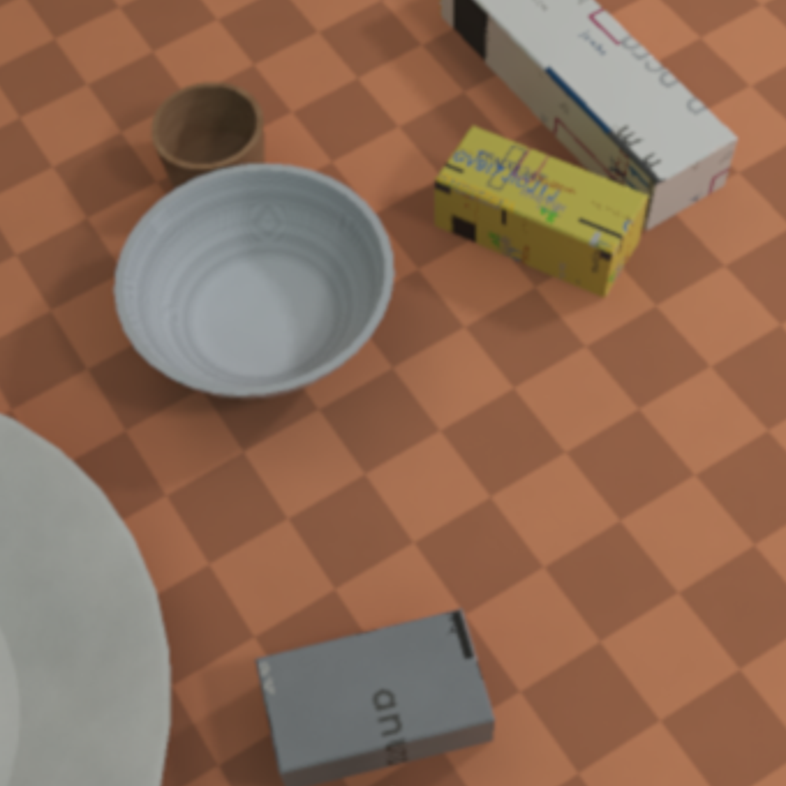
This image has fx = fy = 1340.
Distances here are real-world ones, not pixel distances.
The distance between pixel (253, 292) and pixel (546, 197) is 110 mm.
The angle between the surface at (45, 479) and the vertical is 68 deg.
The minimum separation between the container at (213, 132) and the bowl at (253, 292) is 7 mm.
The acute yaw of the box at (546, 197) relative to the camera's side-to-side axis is 30 deg.
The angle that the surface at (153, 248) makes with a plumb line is 28 deg.
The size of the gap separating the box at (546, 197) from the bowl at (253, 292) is 27 mm.
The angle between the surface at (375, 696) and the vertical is 90 deg.
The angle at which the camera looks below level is 59 deg.
